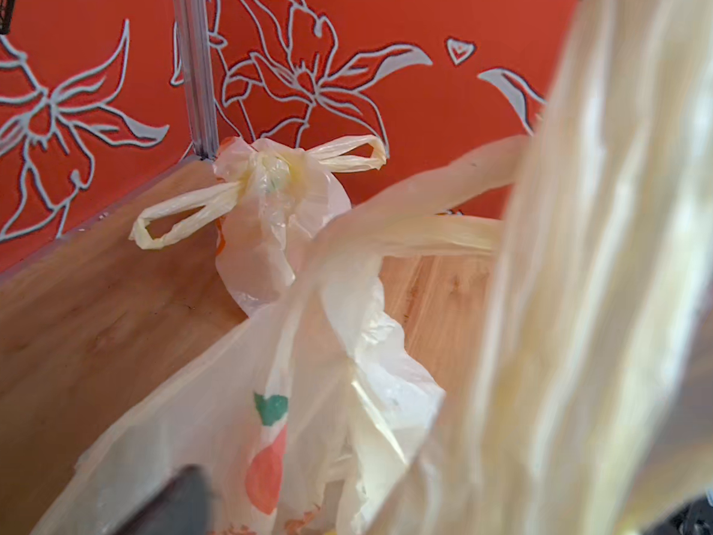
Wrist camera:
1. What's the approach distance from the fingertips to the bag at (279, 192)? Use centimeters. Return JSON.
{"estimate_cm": 33.6}
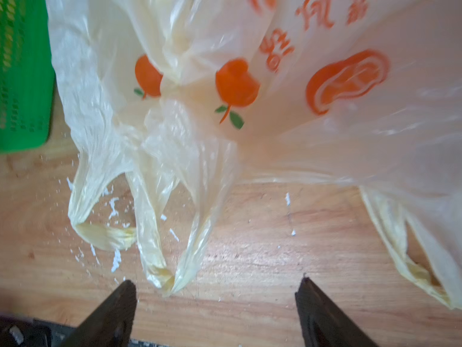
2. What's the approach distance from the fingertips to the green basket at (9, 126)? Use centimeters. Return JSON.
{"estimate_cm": 20.2}
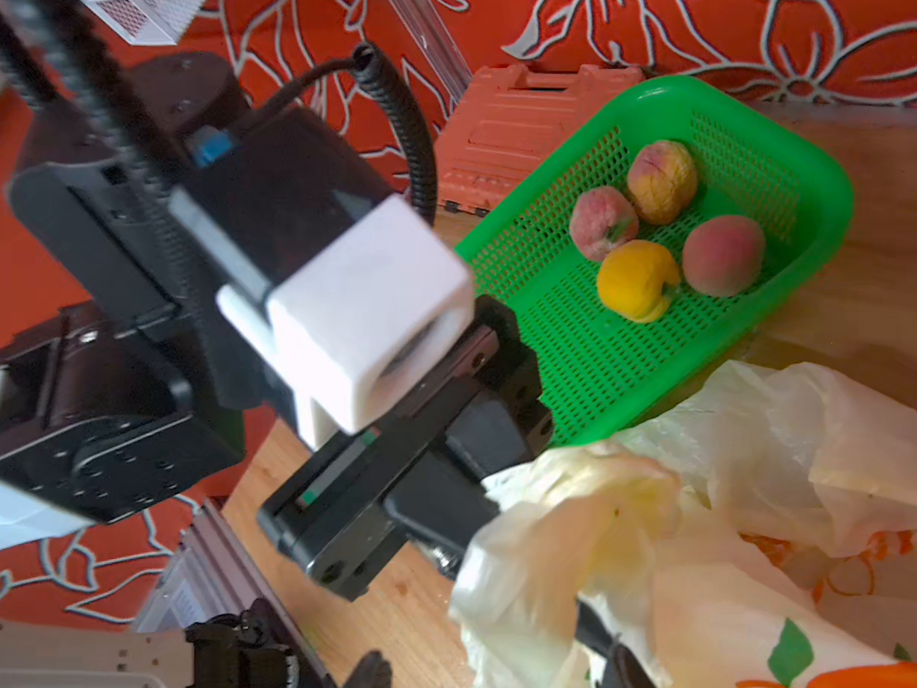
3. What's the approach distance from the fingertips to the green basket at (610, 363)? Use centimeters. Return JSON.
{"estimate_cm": 39.9}
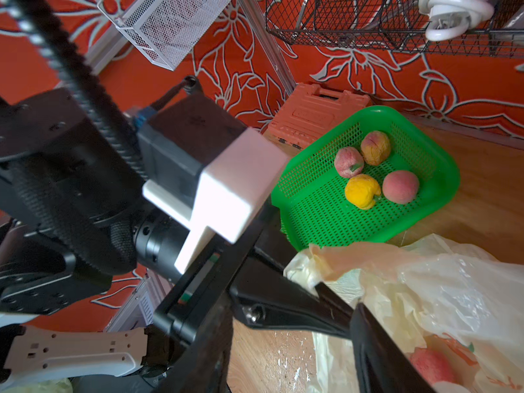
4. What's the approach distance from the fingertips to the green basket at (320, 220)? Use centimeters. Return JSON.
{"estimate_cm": 38.9}
